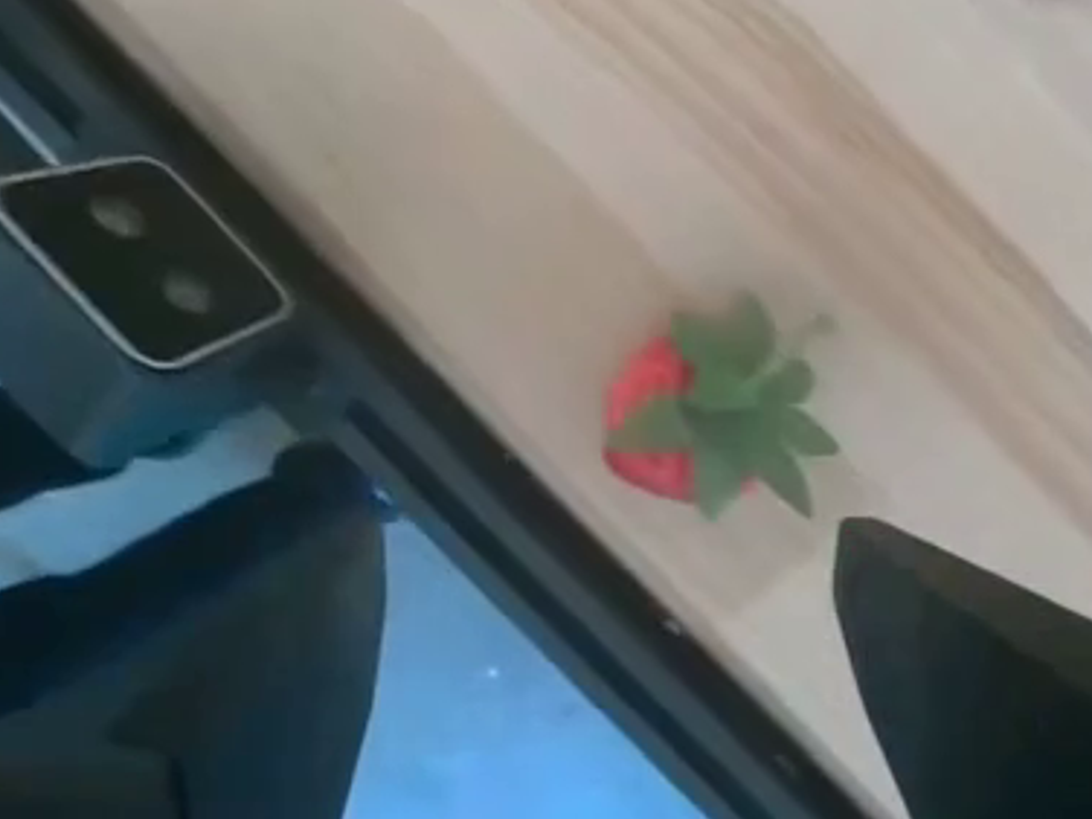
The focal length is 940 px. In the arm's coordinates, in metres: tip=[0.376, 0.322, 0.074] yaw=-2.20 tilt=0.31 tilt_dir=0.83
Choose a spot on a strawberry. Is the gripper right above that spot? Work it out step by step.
Strawberry: pixel (712, 428)
Spot straight below the gripper: (688, 432)
Gap right in the image ≈ 0.004 m
Gap up in the image ≈ 0.002 m
Image right, in the arm's axes = (cos(yaw), sin(yaw)) = (cos(-2.20), sin(-2.20)) = (-0.589, -0.808)
Image up, in the arm's axes = (-sin(yaw), cos(yaw)) = (0.808, -0.589)
Move = gap right × image right + gap up × image up = 0.004 × (-0.589, -0.808) + 0.002 × (0.808, -0.589) = (-0.001, -0.004) m
Target = tip + move = (0.376, 0.322) + (-0.001, -0.004) = (0.375, 0.318) m
Length of the move = √((-0.001)² + (-0.004)²) = 0.004 m
Lined up (within 0.02 m)? 0.004 < 0.02, so yes
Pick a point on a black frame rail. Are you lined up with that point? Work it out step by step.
Black frame rail: pixel (88, 103)
Spot straight below the gripper: (688, 432)
Gap right in the image ≈ -0.125 m
Gap up in the image ≈ 0.048 m
Image right, in the arm's axes = (cos(yaw), sin(yaw)) = (cos(-2.20), sin(-2.20)) = (-0.589, -0.808)
Image up, in the arm's axes = (-sin(yaw), cos(yaw)) = (0.808, -0.589)
Move = gap right × image right + gap up × image up = -0.125 × (-0.589, -0.808) + 0.048 × (0.808, -0.589) = (0.112, 0.073) m
Target = tip + move = (0.376, 0.322) + (0.112, 0.073) = (0.488, 0.395) m
Length of the move = √(0.112² + 0.073²) = 0.134 m
Lined up (within 0.02 m)? 0.134 ≥ 0.02, so no
